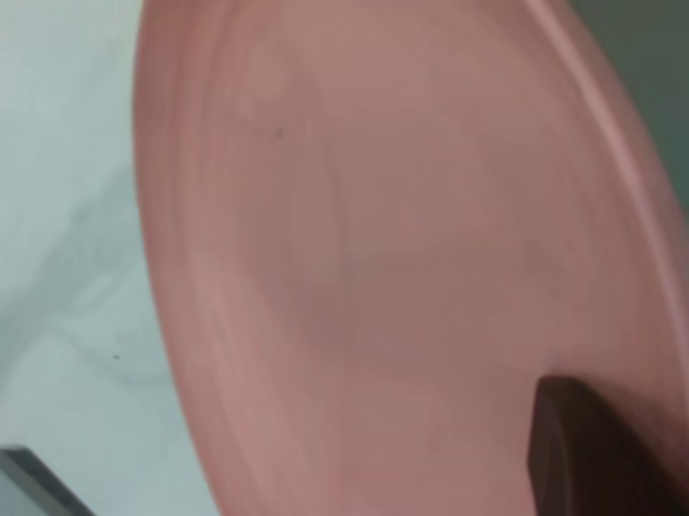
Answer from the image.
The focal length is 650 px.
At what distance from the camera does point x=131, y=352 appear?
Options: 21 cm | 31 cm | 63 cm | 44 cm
44 cm

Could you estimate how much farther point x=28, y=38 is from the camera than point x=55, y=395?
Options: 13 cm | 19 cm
19 cm

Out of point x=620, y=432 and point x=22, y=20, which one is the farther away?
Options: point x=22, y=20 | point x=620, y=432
point x=22, y=20

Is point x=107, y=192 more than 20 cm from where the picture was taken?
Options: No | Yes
Yes

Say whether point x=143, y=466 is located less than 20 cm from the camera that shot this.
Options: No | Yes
No

